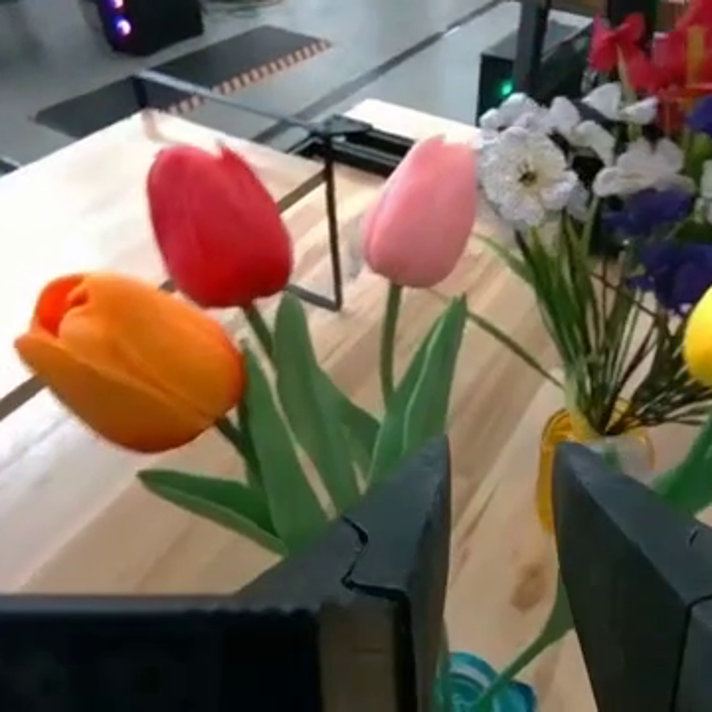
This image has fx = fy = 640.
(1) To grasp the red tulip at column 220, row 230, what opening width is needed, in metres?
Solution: 0.033 m.
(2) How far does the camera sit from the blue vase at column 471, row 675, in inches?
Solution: 10.6 in.
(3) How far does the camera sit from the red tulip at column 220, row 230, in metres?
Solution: 0.167 m.
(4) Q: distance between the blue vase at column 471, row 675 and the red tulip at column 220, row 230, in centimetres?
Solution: 20.8 cm.
